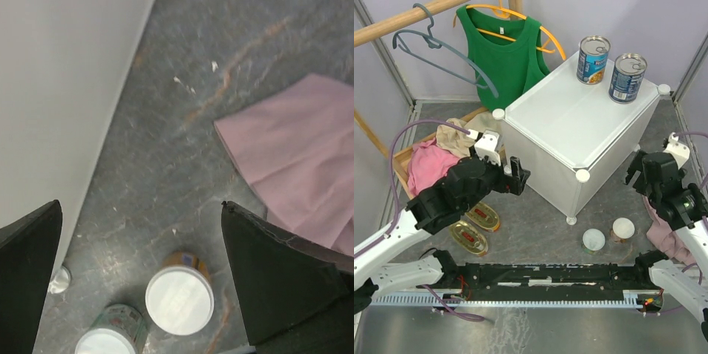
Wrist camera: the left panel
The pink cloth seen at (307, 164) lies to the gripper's right.
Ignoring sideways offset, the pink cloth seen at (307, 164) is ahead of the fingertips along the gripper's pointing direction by 0.107 m.
